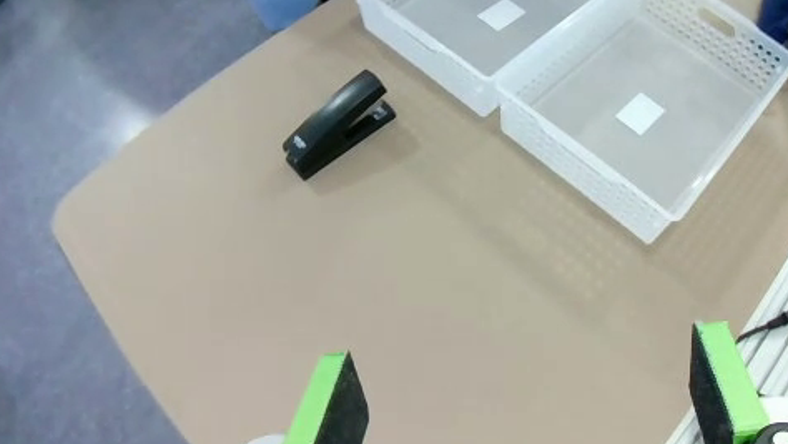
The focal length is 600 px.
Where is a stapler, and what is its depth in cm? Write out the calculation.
Location: (339, 122)
Edge pixels: (287, 162), (385, 88)
Span in pixels = sqrt((385 - 287)^2 + (162 - 88)^2) = 123 px
True span ≈ 11.9 cm
Depth = focal length * true span / span in pixels = 600 * 11.9 / 123 = 58.0 cm
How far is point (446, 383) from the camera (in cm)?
48.6
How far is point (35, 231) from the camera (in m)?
1.483
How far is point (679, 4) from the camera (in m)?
0.680
